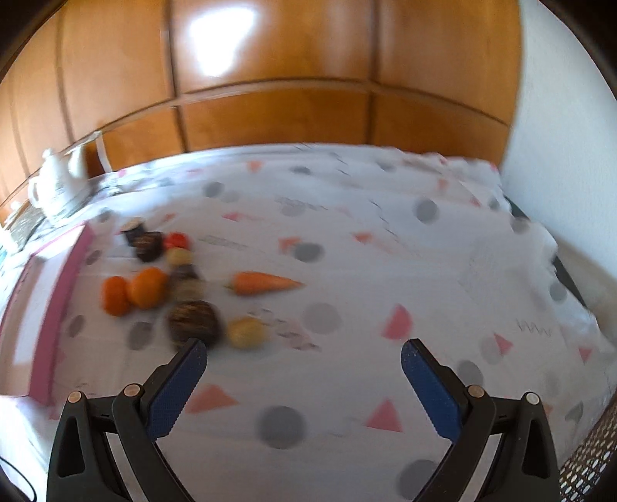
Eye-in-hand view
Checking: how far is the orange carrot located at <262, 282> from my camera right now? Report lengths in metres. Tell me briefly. Estimated at 0.203 meters.
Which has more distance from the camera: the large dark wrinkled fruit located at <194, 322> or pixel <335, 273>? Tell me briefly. Pixel <335, 273>.
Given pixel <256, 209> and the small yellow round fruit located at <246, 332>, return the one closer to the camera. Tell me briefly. The small yellow round fruit located at <246, 332>.
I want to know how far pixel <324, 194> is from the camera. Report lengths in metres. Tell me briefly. Close to 0.320 meters.
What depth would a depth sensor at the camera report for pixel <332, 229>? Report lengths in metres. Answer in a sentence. That's 0.277 meters.
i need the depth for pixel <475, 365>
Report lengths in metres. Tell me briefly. 0.150 meters.
